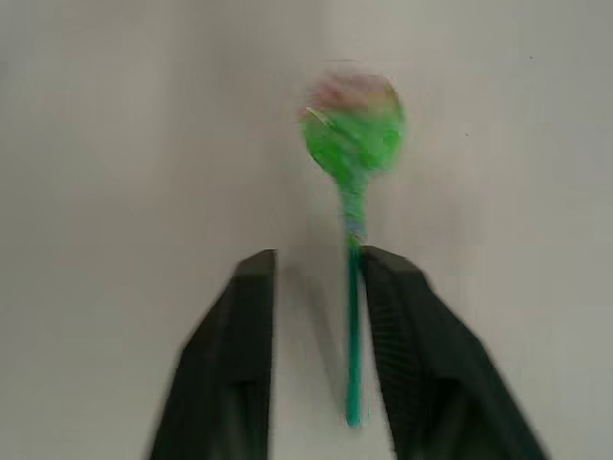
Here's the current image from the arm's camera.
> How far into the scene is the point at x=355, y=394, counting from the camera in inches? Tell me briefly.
The depth is 4 inches.
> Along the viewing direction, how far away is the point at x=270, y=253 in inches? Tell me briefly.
Approximately 4 inches.
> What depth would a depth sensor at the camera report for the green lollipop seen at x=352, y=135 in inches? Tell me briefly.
Maybe 4 inches.
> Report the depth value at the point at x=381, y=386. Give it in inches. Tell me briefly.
I'd say 3 inches.
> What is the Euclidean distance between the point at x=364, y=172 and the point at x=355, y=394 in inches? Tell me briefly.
I'd say 2 inches.
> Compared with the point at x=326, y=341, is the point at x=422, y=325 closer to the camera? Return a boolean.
True
